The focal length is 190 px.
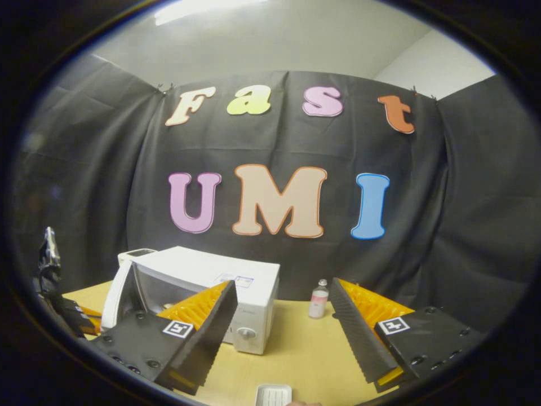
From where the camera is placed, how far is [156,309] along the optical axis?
388 mm

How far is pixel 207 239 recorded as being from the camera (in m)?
0.710

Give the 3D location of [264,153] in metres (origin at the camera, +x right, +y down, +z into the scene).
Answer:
(-0.025, -0.220, 0.675)

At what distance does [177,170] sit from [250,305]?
27.74 inches

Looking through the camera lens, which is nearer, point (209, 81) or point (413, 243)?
point (413, 243)

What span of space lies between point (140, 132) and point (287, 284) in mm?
1162

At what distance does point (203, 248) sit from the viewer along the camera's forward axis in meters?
0.712

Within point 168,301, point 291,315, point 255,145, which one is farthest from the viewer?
point 255,145

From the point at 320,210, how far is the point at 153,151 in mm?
858

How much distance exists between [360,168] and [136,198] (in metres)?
1.050

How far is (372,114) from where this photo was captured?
0.617m

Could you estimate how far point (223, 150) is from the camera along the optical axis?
70.3cm

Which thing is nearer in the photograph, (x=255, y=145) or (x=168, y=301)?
(x=168, y=301)

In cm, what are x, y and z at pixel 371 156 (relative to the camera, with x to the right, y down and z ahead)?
(40.4, -21.8, 62.3)

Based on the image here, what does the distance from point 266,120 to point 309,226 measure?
0.520 m

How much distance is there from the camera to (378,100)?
60.8cm

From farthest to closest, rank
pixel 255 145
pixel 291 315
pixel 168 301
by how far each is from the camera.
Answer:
pixel 255 145 > pixel 291 315 > pixel 168 301

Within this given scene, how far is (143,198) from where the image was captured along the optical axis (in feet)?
2.423

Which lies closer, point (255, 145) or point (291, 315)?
point (291, 315)

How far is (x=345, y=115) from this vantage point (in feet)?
2.085

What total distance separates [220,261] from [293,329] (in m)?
0.365

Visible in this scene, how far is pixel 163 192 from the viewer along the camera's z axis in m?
0.742

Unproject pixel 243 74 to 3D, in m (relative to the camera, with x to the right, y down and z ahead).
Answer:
(-0.158, -0.772, 0.707)
